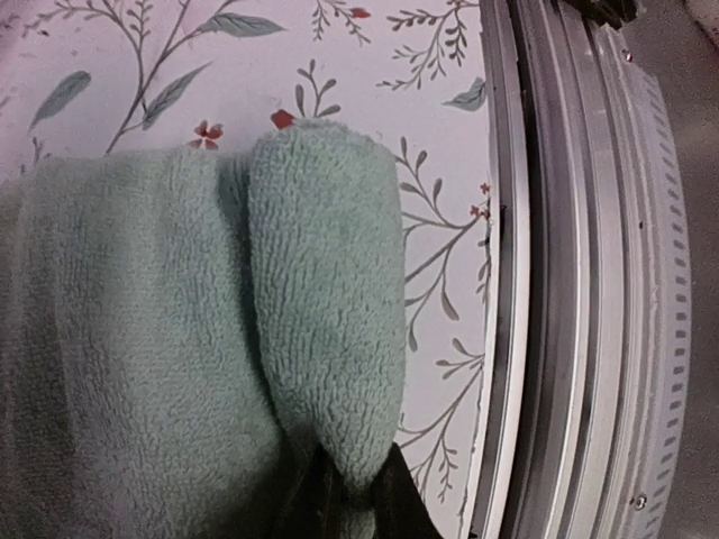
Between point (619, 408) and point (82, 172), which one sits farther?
point (619, 408)

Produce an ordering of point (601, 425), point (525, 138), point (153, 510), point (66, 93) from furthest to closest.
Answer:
point (525, 138), point (601, 425), point (66, 93), point (153, 510)

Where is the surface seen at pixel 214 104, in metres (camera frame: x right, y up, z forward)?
(-0.045, 0.050, 0.107)

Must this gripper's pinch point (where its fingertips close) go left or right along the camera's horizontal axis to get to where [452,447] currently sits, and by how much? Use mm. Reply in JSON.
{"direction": "right", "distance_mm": 32}

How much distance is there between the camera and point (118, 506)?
6.9 centimetres

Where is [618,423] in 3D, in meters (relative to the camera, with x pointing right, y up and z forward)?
(0.128, -0.078, 0.146)

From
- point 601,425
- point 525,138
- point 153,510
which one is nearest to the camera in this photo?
point 153,510

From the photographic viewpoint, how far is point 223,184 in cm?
9.4

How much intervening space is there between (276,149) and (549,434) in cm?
15.4

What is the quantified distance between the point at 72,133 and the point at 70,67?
0.027 meters

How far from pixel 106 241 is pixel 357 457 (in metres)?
0.078

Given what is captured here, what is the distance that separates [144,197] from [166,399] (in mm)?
49

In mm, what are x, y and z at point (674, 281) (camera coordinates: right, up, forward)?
(189, -10, 173)

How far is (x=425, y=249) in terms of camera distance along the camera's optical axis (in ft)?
0.404

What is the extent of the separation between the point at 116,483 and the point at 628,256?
223 mm

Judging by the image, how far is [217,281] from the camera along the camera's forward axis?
0.088 meters

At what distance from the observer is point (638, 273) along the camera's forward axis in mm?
161

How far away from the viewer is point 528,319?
0.526 ft

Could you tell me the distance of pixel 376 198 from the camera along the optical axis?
92mm

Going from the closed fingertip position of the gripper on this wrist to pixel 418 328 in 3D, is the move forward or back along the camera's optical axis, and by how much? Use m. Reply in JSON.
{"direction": "forward", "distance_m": 0.025}

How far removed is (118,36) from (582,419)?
238 millimetres

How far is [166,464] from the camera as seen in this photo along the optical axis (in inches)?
2.90

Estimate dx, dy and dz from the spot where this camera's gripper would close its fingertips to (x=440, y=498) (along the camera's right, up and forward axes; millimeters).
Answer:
(29, -30, 21)

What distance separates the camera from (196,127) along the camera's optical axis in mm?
105

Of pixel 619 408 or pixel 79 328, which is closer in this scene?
pixel 79 328

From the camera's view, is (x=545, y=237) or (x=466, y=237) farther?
(x=545, y=237)

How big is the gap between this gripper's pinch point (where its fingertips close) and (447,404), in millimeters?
40
